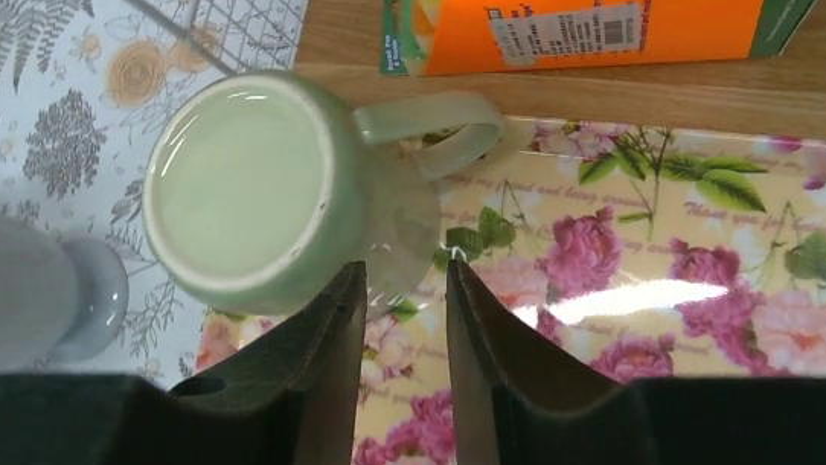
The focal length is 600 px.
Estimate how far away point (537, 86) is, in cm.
24.9
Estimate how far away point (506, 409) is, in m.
0.06
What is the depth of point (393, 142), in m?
0.20
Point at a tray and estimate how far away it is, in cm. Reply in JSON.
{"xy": [686, 316], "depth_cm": 22.3}
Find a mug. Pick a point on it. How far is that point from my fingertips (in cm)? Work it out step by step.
Where the fingertips would meet: pixel (404, 277), depth ~ 14.9 cm
Mug: pixel (243, 194), depth ~ 18.9 cm
Forward = object depth - fingertip depth = 18.9 - 14.9 = 4.0 cm
Right of the fingertips ~ -5.1 cm
Down from the fingertips ~ -2.1 cm
Total distance = sqrt(forward**2 + right**2 + down**2) = sqrt(4.0**2 + (-5.1)**2 + (-2.1)**2) = 6.8 cm
